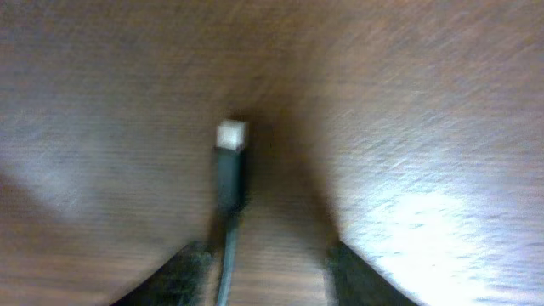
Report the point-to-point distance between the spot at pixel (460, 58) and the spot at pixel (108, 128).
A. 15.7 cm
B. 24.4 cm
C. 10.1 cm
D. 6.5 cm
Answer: C
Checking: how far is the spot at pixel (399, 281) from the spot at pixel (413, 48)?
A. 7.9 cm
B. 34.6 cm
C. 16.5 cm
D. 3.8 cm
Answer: A
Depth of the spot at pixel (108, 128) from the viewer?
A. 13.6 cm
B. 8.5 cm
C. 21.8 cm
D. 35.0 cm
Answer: B
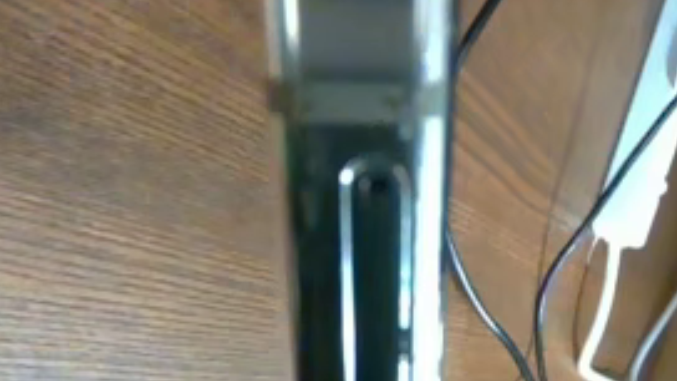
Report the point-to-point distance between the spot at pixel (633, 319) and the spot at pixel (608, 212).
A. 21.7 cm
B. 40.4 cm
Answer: A
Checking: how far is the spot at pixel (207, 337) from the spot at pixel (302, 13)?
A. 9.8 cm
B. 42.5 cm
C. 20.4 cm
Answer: C
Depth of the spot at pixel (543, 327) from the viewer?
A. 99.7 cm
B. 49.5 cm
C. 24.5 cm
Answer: B
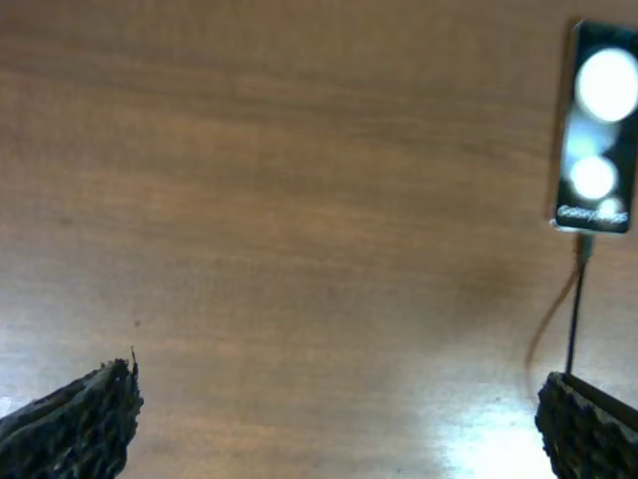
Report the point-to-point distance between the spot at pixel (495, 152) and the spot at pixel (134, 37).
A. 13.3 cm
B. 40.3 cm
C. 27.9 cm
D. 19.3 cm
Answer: C
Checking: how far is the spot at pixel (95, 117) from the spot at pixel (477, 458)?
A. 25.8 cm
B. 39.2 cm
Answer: B
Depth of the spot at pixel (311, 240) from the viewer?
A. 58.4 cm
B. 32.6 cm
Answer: B
